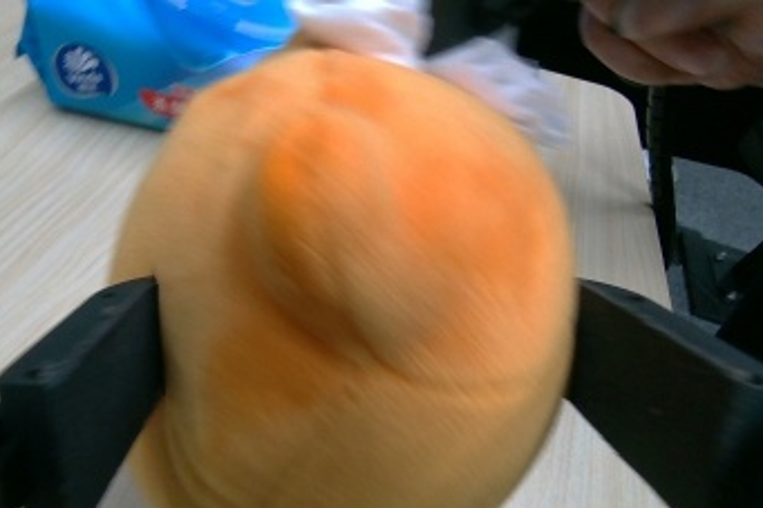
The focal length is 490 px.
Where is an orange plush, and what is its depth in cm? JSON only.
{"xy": [347, 303], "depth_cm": 6.9}
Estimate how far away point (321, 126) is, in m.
0.074
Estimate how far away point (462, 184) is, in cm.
7.7
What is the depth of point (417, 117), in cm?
9.1
